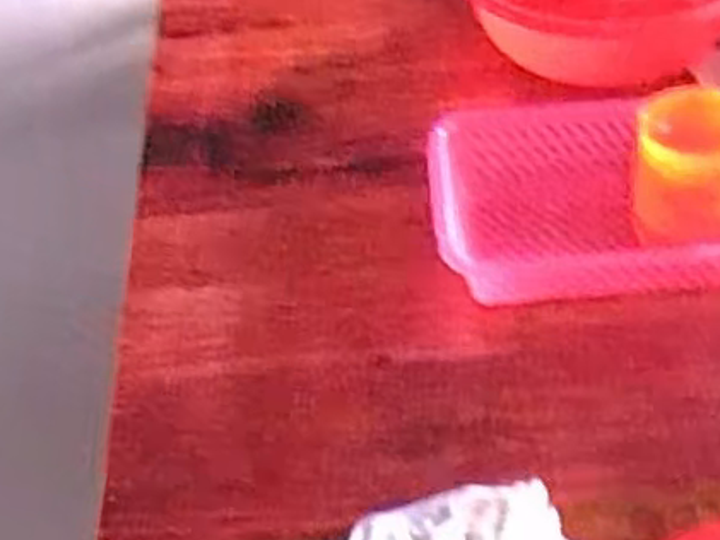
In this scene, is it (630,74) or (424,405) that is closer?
(424,405)

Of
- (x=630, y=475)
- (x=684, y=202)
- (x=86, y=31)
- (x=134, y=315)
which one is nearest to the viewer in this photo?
(x=630, y=475)

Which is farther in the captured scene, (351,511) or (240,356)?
(240,356)

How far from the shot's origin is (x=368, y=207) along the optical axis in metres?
1.102

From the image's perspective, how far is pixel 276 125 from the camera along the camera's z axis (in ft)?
4.018

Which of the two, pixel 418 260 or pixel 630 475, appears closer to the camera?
pixel 630 475

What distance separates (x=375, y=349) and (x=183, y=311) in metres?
0.188

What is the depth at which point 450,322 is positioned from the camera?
98.2 centimetres

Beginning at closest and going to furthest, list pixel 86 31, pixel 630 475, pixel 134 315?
pixel 630 475 → pixel 134 315 → pixel 86 31

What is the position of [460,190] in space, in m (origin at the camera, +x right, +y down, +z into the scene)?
(0.097, -0.076, 1.038)

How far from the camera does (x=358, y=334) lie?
39.09 inches

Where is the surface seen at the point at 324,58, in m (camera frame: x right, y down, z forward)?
(-0.043, -0.255, 1.310)

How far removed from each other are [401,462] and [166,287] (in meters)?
0.301

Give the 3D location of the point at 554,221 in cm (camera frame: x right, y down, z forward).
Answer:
(18.4, -4.6, 101.6)

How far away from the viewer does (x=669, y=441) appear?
2.848ft

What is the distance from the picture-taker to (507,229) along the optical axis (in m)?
1.012

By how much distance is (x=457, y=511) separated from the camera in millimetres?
836

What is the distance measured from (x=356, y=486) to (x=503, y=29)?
1.754 feet

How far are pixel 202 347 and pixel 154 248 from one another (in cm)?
13.0

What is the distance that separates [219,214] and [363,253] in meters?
0.156

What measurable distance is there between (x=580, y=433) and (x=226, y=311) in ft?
1.147

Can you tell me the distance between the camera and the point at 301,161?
1.162 metres

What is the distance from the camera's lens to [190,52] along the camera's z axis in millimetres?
1336
